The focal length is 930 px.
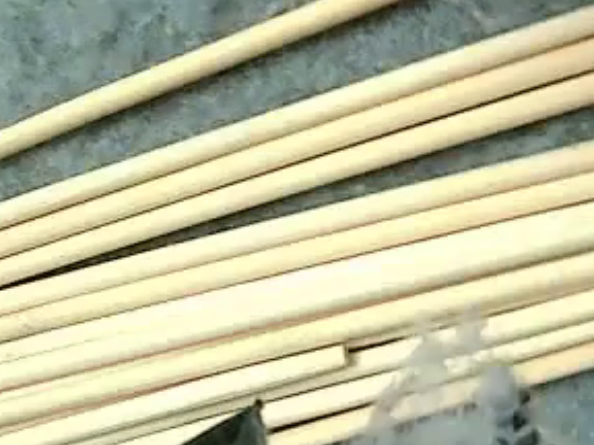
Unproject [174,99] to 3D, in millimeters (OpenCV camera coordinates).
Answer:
(-25, -25, 195)

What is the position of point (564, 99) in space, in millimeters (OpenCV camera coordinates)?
(49, -22, 171)

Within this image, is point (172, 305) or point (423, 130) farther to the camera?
point (172, 305)

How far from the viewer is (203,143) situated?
0.192 metres

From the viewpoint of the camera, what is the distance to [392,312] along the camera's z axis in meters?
0.187

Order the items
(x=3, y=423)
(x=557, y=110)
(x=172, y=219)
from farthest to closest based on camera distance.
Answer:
(x=3, y=423)
(x=172, y=219)
(x=557, y=110)

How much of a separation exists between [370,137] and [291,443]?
0.222 ft

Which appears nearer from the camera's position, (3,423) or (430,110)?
(430,110)

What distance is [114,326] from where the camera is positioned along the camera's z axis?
0.205 meters

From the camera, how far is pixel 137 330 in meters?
0.204

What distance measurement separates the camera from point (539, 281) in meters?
0.179

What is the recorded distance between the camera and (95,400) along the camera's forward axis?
209 millimetres

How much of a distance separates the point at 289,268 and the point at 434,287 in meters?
0.030

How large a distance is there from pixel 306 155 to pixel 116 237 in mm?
46

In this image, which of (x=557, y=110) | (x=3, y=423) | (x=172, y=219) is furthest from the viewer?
(x=3, y=423)

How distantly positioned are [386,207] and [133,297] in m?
0.059

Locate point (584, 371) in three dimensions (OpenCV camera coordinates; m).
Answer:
(0.057, 0.030, 0.183)

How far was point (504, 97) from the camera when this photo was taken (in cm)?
17.7

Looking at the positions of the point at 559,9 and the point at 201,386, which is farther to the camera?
the point at 201,386

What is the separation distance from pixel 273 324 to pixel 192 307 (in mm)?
18

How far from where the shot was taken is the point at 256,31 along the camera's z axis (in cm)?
18.4

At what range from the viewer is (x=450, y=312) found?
0.605 feet
